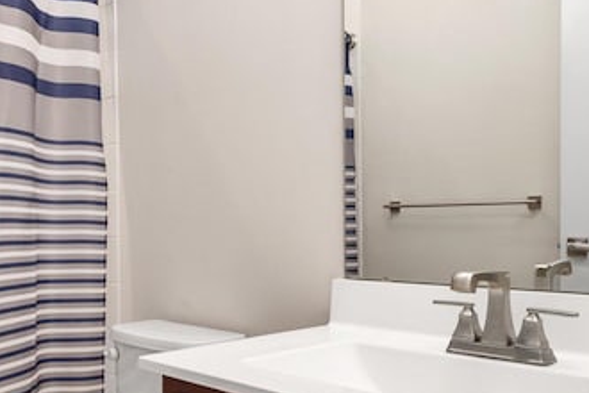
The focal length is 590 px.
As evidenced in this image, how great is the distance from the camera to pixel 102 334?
67.4 inches

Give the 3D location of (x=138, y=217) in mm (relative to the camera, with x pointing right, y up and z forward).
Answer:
(-482, -63, 1757)

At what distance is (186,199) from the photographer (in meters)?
1.63

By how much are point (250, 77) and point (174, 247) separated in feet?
1.71

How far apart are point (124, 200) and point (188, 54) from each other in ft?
1.64

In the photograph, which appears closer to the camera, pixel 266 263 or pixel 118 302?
pixel 266 263

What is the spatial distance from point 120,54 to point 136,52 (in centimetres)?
8

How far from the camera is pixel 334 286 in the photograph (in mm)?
1296

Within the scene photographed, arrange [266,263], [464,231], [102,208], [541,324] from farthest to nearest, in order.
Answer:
[102,208] > [266,263] > [464,231] > [541,324]

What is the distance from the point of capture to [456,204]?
4.01 feet

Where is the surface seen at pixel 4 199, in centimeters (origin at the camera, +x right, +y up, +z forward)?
(-77, -1, 147)

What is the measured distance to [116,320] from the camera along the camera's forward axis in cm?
179

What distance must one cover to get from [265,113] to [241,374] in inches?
31.2

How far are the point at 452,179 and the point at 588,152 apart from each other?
0.79 ft

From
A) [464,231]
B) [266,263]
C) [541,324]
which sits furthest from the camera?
[266,263]

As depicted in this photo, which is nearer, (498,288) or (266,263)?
(498,288)

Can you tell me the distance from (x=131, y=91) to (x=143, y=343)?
80 cm

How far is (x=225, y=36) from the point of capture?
5.10ft

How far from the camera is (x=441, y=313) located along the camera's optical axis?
1143 millimetres

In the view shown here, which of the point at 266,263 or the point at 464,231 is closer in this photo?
the point at 464,231

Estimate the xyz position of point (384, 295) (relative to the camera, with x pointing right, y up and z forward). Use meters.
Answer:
(0.18, -0.20, 1.22)

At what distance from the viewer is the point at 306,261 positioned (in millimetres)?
1381

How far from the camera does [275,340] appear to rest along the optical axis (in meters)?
1.09
